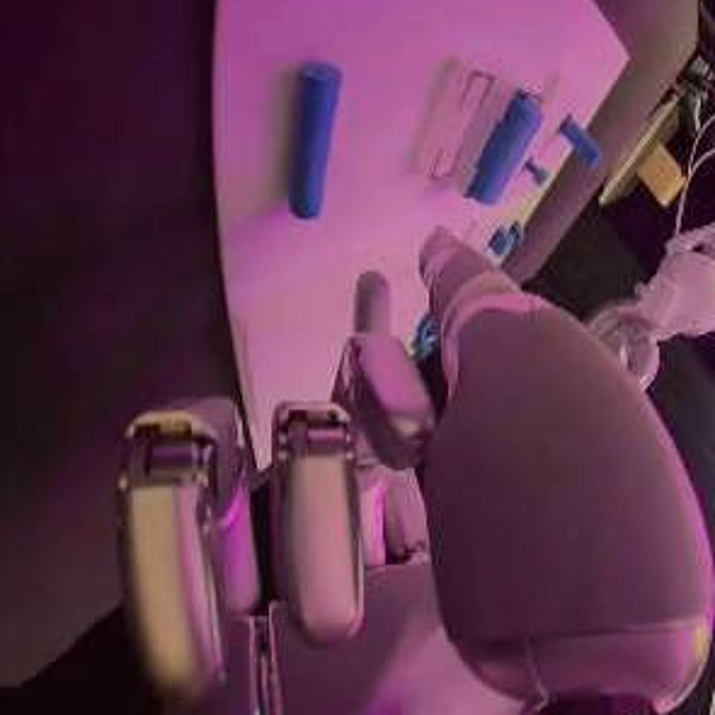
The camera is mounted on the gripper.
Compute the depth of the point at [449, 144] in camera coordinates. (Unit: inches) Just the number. 6.2
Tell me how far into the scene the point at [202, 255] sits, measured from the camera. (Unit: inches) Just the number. 5.2
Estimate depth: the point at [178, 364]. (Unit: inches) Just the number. 6.4
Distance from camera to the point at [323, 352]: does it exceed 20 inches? no
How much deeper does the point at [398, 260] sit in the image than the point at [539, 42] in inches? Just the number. 3.8
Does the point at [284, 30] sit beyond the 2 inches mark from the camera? yes
